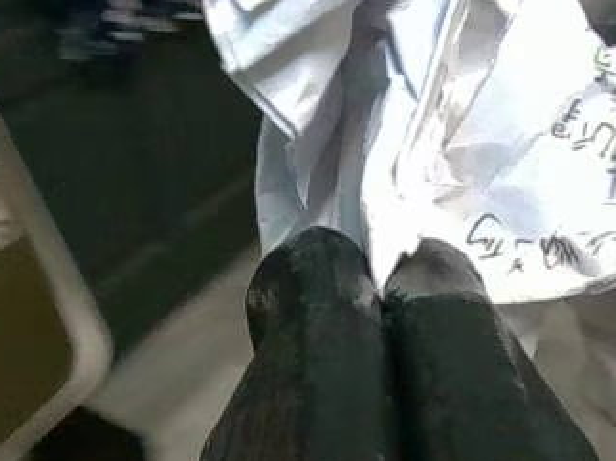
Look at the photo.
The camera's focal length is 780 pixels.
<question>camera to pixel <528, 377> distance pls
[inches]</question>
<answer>2.7</answer>
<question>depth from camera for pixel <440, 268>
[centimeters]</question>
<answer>8.9</answer>
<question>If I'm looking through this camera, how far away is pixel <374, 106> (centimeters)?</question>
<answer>11.2</answer>
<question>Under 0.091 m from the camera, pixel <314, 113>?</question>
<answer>no</answer>
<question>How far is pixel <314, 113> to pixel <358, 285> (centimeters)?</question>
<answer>4.5</answer>
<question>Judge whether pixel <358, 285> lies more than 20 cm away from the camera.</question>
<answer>no</answer>
